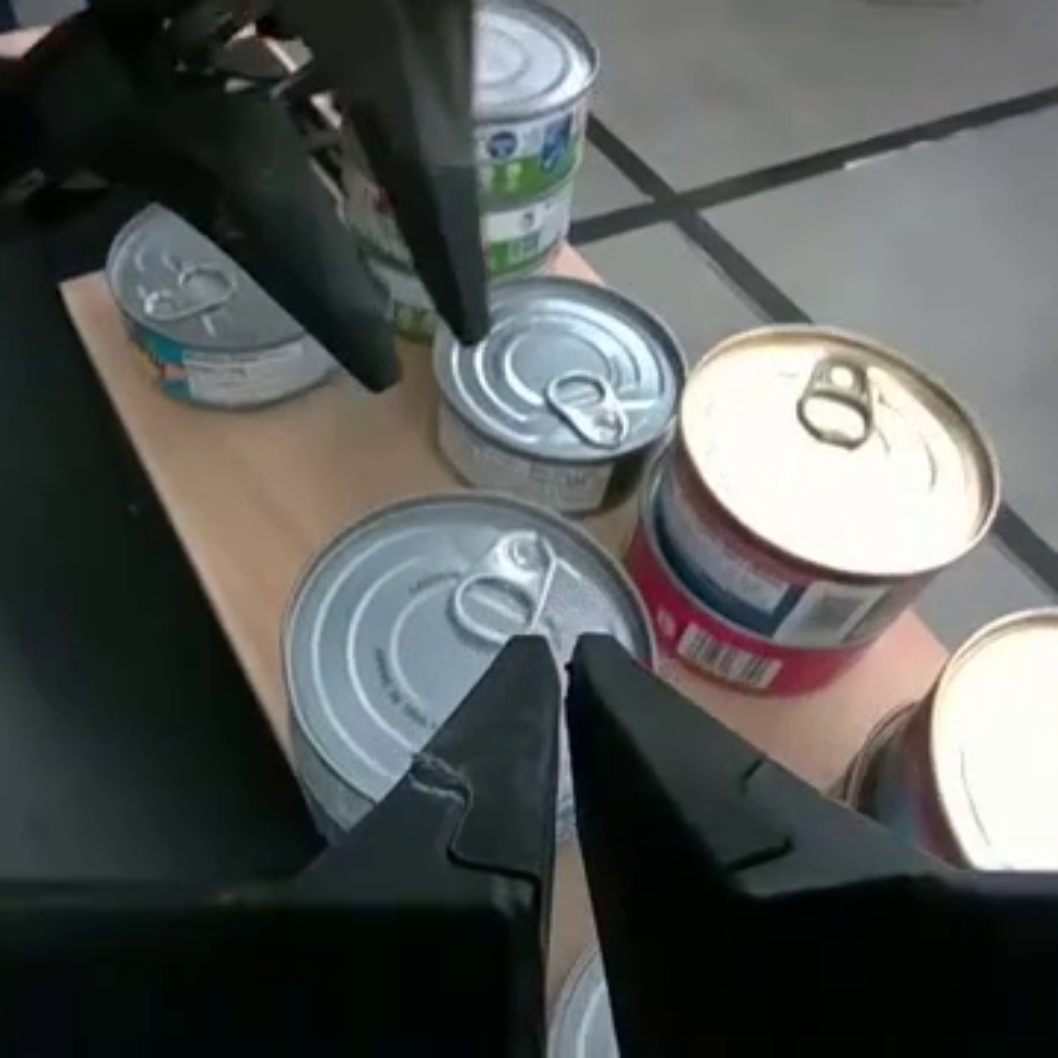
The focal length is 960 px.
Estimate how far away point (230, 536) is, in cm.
30.6
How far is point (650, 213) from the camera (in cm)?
201.7
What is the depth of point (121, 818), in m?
0.395
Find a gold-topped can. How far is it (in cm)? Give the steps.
Location: (827, 501)
Endpoints: (669, 475), (965, 551)
Span in pixels = sqrt((965 - 669)^2 + (551 - 475)^2) = 306 px
Real span: about 7.7 cm
Distance = focal length * real span / span in pixels = 960 * 7.7 / 306 = 24.2 cm
